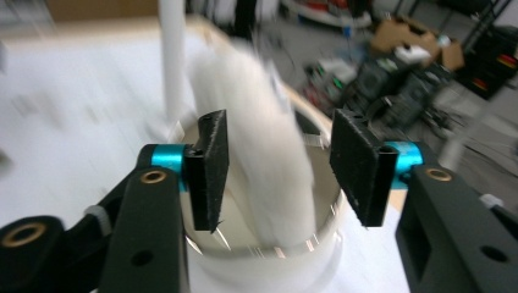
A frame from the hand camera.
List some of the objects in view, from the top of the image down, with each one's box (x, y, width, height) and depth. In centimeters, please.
- cardboard box: [370, 18, 94, 53]; 188.4 cm
- black electronic device: [346, 55, 73, 59]; 128.4 cm
- black electronic device: [374, 63, 79, 69]; 132.8 cm
- black electronic device: [302, 74, 41, 43]; 161.7 cm

